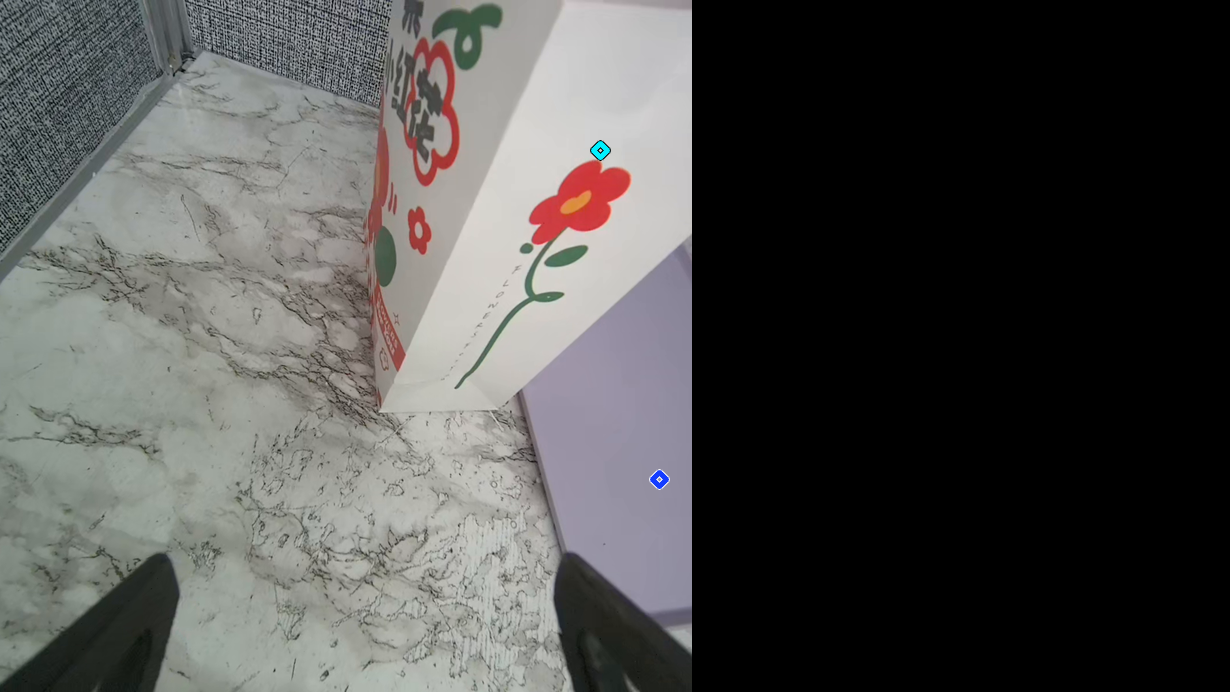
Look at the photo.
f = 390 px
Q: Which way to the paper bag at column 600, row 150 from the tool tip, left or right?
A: right
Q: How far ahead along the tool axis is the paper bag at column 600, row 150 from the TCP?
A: 95 mm
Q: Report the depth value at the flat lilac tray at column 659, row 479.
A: 341 mm
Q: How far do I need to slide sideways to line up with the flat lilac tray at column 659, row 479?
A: right 265 mm
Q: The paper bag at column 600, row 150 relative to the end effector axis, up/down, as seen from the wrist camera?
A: up 86 mm
